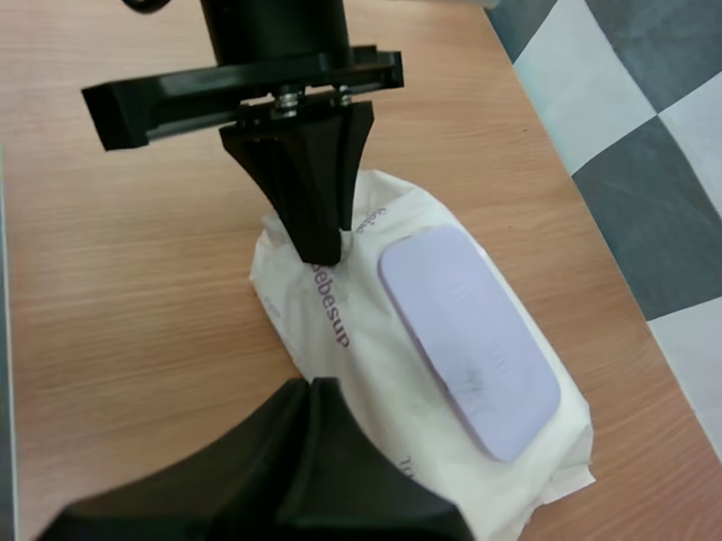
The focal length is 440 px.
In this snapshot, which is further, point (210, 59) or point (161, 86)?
point (210, 59)

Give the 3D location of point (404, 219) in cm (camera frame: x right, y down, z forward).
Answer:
(2.1, -2.9, 22.7)

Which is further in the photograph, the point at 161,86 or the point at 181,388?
the point at 181,388

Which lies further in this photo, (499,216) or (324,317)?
(499,216)

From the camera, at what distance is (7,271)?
219 millimetres

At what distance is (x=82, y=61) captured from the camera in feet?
0.928

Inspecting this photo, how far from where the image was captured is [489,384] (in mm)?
201

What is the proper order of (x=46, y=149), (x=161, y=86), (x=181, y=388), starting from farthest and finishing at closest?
1. (x=46, y=149)
2. (x=181, y=388)
3. (x=161, y=86)

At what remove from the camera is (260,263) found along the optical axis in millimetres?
247

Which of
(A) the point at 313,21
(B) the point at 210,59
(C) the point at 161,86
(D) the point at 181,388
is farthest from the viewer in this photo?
(B) the point at 210,59

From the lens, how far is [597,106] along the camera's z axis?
1.294ft

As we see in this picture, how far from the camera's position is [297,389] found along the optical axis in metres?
0.107

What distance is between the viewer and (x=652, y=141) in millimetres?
360

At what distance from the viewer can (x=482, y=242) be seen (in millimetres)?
344

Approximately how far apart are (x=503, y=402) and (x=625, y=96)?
31.7cm

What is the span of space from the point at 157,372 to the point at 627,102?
0.415m

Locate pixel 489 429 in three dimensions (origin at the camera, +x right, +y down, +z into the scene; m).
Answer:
(0.056, 0.069, 0.194)

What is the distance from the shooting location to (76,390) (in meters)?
0.209

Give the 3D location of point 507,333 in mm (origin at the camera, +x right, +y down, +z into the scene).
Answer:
(71, 29, 217)

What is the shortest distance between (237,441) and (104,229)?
0.707 feet

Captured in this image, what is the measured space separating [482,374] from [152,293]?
0.179 metres

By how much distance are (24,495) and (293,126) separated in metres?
0.194

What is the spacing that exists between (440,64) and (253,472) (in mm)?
434
